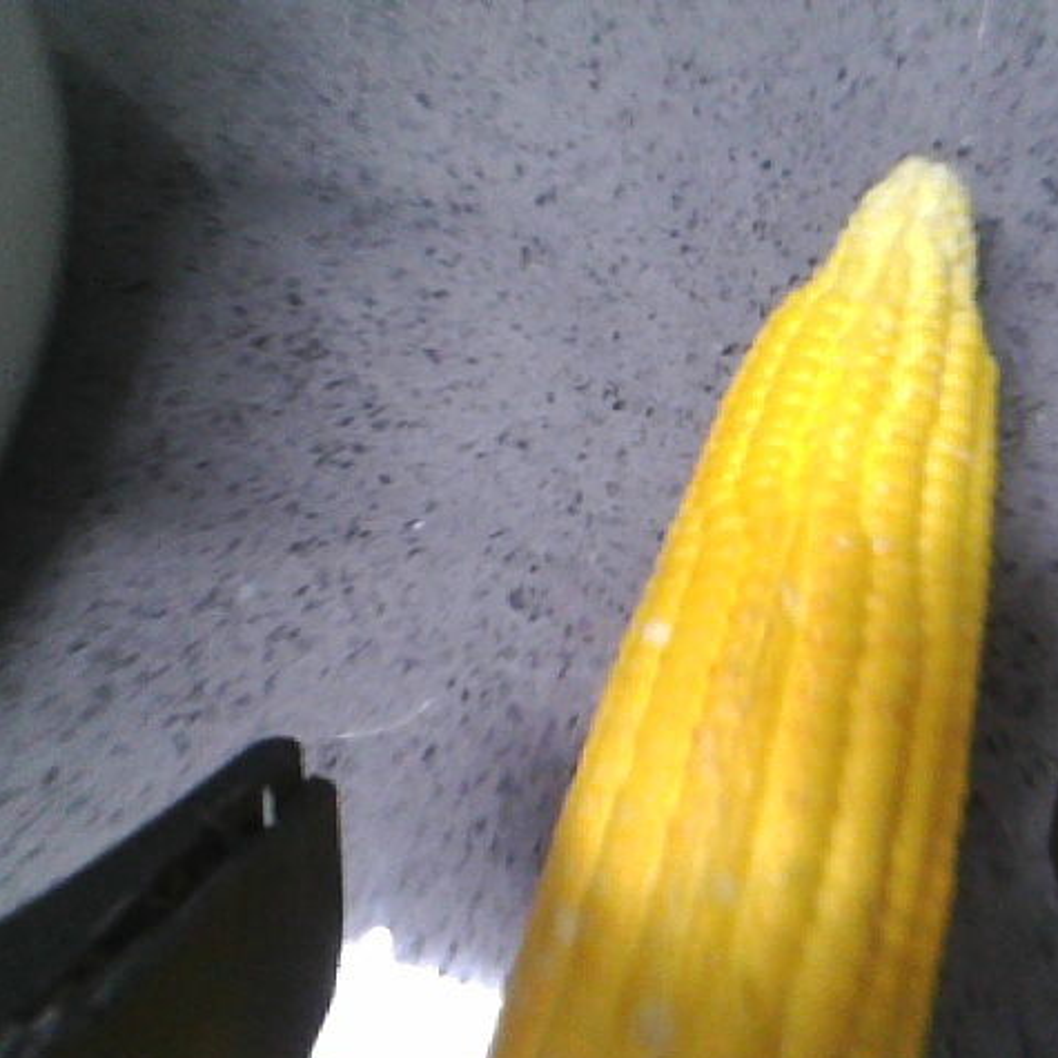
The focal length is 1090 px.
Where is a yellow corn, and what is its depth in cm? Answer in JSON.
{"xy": [747, 892], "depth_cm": 12.4}
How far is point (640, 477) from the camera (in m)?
0.194
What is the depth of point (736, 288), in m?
0.204
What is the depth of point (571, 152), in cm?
22.1
